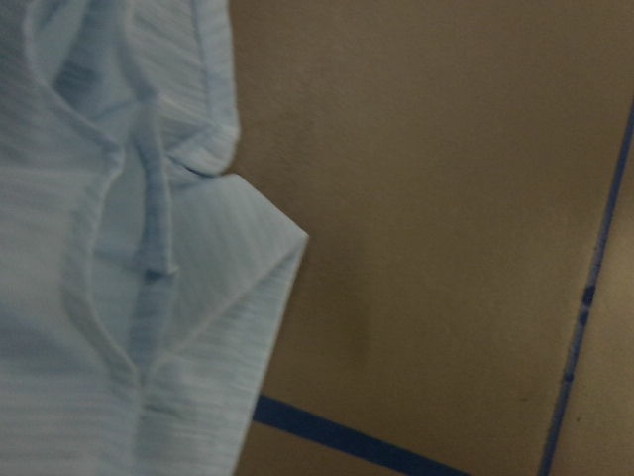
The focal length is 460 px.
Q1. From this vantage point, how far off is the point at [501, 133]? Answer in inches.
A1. 10.1 inches.

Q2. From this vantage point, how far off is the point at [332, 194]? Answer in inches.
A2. 7.7 inches.

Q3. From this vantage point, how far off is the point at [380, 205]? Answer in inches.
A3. 8.2 inches.

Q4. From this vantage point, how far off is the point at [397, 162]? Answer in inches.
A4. 8.5 inches.

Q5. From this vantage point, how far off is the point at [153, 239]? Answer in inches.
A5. 6.0 inches.

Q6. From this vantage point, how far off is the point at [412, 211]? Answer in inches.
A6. 8.6 inches.

